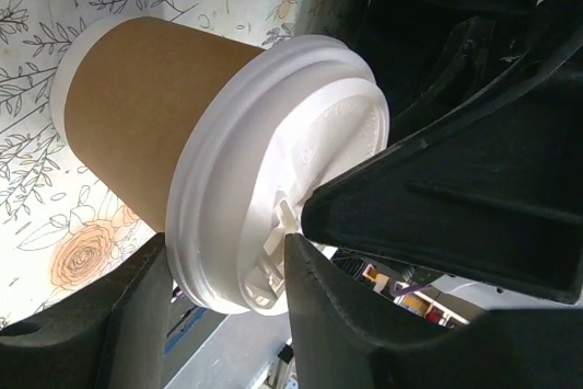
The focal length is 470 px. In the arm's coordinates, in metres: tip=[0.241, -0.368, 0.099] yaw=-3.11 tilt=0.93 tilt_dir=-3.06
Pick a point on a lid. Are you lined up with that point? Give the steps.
Lid: at (294, 122)
Spot straight below the gripper: (87, 147)
Error right in the image ≈ 0.017 m
Error up in the image ≈ 0.039 m
Image right, in the arm's axes = (cos(yaw), sin(yaw)) = (cos(-3.11), sin(-3.11)) = (-1.000, -0.032)
Image up, in the arm's axes = (-sin(yaw), cos(yaw)) = (0.032, -1.000)
Move = error right · image right + error up · image up = 0.017 · (-1.000, -0.032) + 0.039 · (0.032, -1.000) = (-0.016, -0.040) m
Goal = tip + move = (0.241, -0.368) + (-0.016, -0.040) = (0.225, -0.408) m
Length of the move = √((-0.016)² + (-0.040)²) = 0.043 m
Lined up (within 0.02 m)? 0.043 ≥ 0.02, so no
